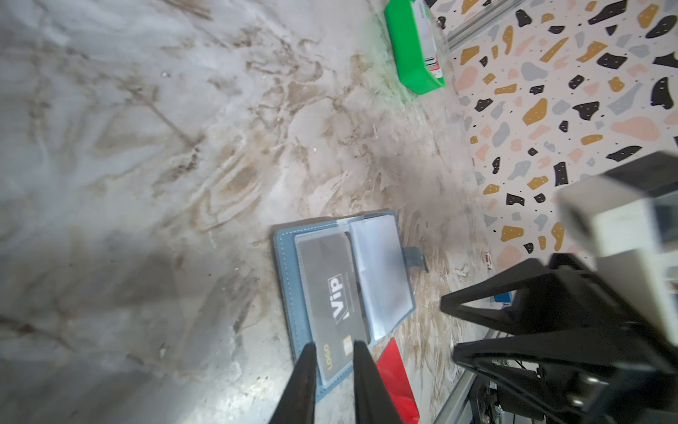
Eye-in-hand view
the green tray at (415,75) position wrt fingertips (millimeters): 118 right, 108 up, 337 forward
forward gap from fingertips along the gripper's axis to the black VIP credit card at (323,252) (millimeters): 78
sideways offset of the black VIP credit card from fingertips (millimeters): 8 left
